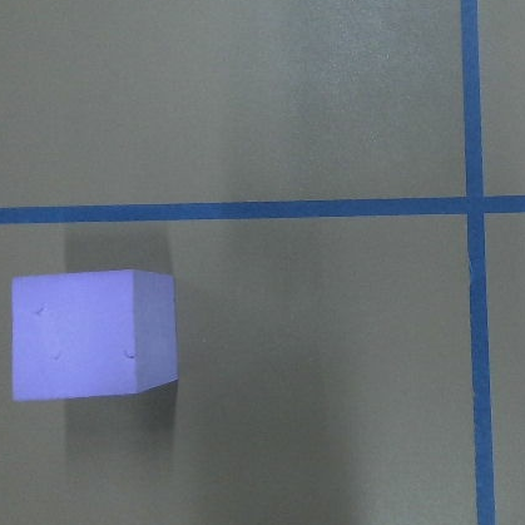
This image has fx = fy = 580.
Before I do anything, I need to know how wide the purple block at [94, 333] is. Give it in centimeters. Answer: roughly 8.3 cm
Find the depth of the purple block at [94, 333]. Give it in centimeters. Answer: roughly 28.6 cm
